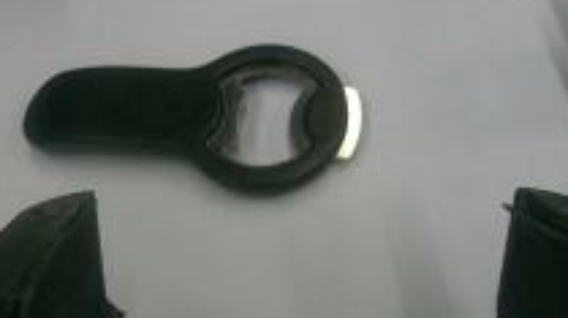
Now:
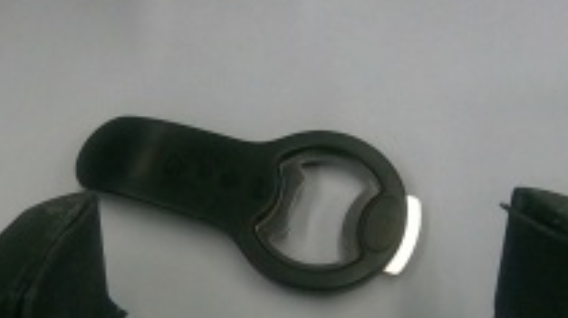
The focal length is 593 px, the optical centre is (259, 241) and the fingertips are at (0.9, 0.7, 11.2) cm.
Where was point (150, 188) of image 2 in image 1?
[99, 130]
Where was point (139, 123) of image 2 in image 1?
[79, 75]
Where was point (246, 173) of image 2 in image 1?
[189, 96]
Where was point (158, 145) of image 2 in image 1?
[100, 90]
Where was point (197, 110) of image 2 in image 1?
[131, 51]
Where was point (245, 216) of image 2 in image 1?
[195, 134]
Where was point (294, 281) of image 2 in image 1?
[251, 183]
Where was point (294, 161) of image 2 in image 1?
[233, 79]
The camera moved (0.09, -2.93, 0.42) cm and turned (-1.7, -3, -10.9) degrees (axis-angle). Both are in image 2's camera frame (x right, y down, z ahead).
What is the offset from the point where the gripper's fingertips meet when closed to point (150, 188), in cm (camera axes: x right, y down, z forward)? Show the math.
Same point in image 1: (99, 130)
Lens distortion: small
With the camera's turn undone = (99, 130) rotated by (1.7, 3, 10.9) degrees = (156, 88)
Parallax in y = 88 - 188 = -100 px
Pixels from centre = 88 - 241 = -153 px
Depth = (focal length * move down - pixels from centre * move ahead) / parallax = (593 * (-2.93) - (-153) * 0.42) / (-100) = (-1737.49 - (-64.26)) / (-100) = -1673.23 / (-100) = 16.7 cm
Right of the camera = (x - centre x) * depth / focal length = (150 - 259) * 16.7 / 593 = -3.1 cm
Down from the camera = (y - centre y) * depth / focal length = (188 - 241) * 16.7 / 593 = -1.5 cm
Offset = (right, down, depth) - fingertips = (-3.1, -1.5, 16.7) - (0.9, 0.7, 11.2) = (-4.0, -2.2, 5.5) cm
Between the fingers? no
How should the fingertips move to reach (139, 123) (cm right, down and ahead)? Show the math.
Same point in image 1: (79, 75)
Lens distortion: small
With the camera's turn undone = (79, 75) rotated by (1.7, 3, 10.9) degrees = (147, 30)
Parallax in y = 30 - 123 = -93 px
Pixels from centre = 30 - 241 = -211 px
Depth = (focal length * move down - pixels from centre * move ahead) / parallax = (593 * (-2.93) - (-211) * 0.42) / (-93) = (-1737.49 - (-88.62)) / (-93) = -1648.87 / (-93) = 17.7 cm
Right of the camera = (x - centre x) * depth / focal length = (139 - 259) * 17.7 / 593 = -3.6 cm
Down from the camera = (y - centre y) * depth / focal length = (123 - 241) * 17.7 / 593 = -3.5 cm
Offset = (right, down, depth) - fingertips = (-3.6, -3.5, 17.7) - (0.9, 0.7, 11.2) = (-4.5, -4.2, 6.5) cm
Between the fingers? no
